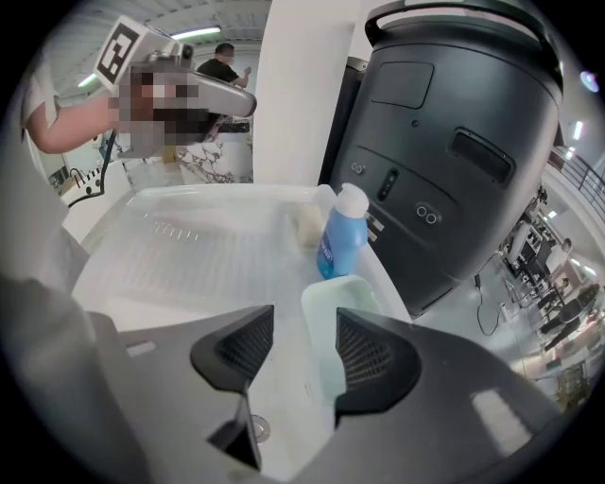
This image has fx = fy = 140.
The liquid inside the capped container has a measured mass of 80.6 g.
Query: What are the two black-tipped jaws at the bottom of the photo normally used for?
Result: Gripping and picking up objects
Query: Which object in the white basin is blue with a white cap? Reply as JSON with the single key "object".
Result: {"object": "bottle"}
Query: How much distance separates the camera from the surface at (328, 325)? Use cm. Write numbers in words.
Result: Fourteen centimetres
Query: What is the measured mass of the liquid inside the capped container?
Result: The liquid has a measured mass of 80.6 g.
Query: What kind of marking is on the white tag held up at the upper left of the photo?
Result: It has a black-and-white square pattern, like a fiducial marker.
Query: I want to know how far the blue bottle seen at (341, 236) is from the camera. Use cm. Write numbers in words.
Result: Thirteen centimetres
